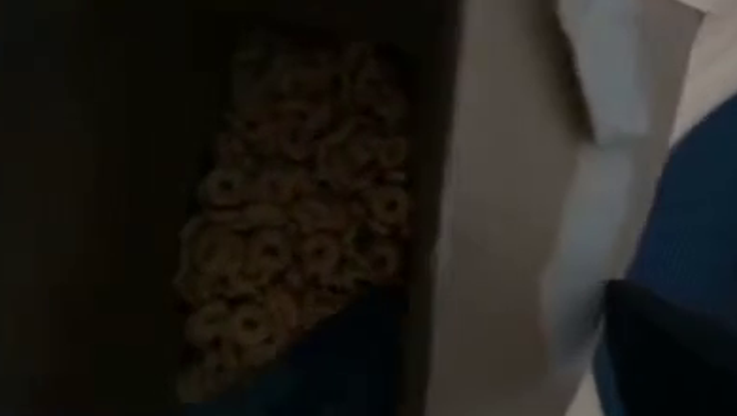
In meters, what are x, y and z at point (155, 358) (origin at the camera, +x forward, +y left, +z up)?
(0.233, 0.075, -0.054)

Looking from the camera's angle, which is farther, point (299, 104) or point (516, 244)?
point (299, 104)

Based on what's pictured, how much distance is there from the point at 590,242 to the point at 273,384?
0.062m

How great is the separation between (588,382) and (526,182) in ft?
1.124

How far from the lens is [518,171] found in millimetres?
100

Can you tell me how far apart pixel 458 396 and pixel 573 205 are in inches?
1.54

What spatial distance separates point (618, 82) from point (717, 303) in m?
0.364

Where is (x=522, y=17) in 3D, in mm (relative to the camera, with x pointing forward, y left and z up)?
(96, -25, 31)

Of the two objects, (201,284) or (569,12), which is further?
(201,284)

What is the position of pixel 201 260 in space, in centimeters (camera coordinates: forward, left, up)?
(23.7, 6.0, -1.9)

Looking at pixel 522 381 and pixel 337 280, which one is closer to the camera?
pixel 522 381

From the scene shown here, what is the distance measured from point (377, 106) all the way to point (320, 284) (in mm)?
72

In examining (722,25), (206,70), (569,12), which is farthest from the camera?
(722,25)

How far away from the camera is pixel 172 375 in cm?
24.5

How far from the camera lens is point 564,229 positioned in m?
0.103

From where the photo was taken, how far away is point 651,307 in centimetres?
8.7

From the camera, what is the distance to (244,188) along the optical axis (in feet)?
0.772

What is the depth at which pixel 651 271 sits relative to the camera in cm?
38.6

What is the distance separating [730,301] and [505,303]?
368 mm

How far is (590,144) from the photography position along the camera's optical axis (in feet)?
0.329

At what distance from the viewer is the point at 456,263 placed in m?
0.102

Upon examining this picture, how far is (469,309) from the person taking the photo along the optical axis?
104 millimetres

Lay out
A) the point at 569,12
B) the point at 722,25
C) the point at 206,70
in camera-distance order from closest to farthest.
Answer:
the point at 569,12 → the point at 206,70 → the point at 722,25
